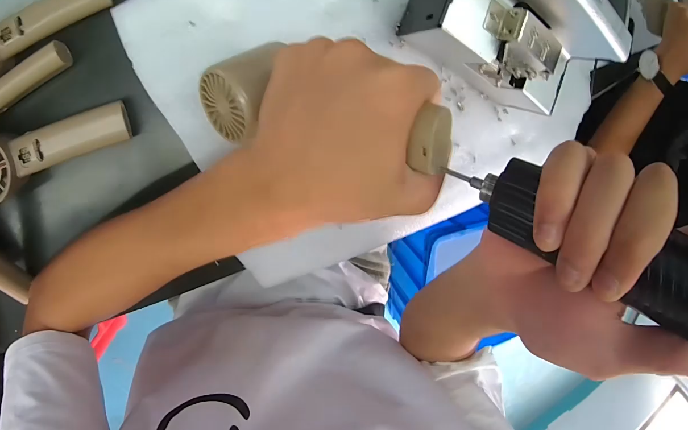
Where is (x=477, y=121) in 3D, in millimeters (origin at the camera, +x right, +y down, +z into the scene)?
(130, -83, 306)

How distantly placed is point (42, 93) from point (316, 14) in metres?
0.24

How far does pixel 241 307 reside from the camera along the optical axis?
38.2 cm

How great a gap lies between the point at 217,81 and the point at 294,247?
0.515 ft

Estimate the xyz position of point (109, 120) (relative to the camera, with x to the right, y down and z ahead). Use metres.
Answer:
(-0.179, -0.073, 0.220)

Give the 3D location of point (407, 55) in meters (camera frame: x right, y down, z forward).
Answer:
(0.058, -0.128, 0.267)

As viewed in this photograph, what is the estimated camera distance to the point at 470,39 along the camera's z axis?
20.5 cm

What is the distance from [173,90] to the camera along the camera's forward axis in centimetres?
22.9

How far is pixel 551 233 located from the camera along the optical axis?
110 mm

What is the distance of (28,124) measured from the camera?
0.20 metres

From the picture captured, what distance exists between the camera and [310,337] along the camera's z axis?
1.026 feet

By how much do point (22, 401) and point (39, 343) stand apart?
0.156 feet

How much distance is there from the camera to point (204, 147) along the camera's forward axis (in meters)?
0.25

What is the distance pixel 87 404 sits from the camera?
16.1cm

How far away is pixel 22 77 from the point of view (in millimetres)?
164
